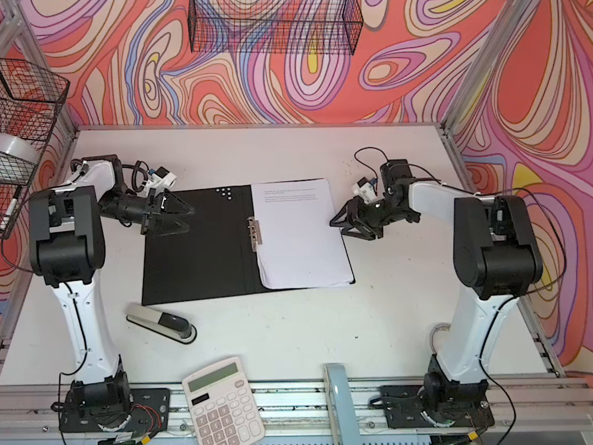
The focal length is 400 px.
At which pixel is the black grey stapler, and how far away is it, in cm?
(176, 328), 78.8 cm
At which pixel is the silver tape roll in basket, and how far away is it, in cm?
(7, 156), 71.6 cm
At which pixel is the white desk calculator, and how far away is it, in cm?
(222, 400), 73.8 cm
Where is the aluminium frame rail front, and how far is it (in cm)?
(536, 431), 74.8 cm
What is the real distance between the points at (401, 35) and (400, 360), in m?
0.79
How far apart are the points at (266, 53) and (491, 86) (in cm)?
62.2
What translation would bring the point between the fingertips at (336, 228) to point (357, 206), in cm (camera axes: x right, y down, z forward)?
2.8, -6.3, -8.5
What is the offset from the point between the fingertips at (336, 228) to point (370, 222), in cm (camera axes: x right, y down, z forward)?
5.5, -2.8, -9.2
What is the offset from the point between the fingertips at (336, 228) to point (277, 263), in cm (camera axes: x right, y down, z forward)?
-15.2, 7.5, -5.7
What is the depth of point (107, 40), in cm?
105.1
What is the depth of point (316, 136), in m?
1.26
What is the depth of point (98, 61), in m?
1.10
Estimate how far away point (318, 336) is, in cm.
83.7
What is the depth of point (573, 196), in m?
0.80
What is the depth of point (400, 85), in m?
1.17
